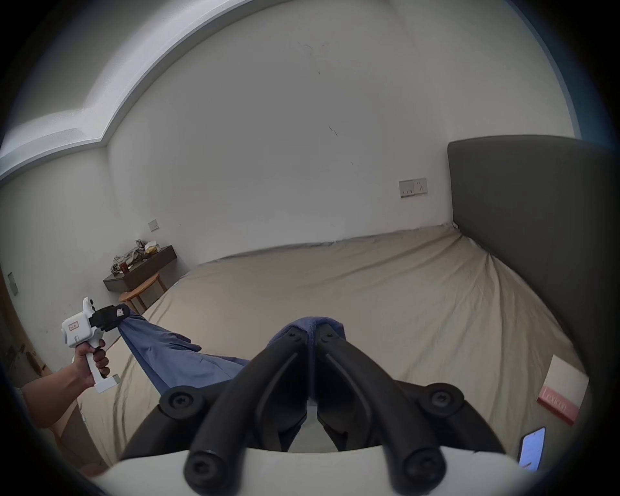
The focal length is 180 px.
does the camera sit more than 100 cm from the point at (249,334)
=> nope
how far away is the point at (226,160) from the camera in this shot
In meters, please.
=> 1.04
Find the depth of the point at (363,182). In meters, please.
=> 0.97
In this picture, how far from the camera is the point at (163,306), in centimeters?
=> 86
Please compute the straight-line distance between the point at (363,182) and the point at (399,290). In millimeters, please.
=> 651
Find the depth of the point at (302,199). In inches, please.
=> 42
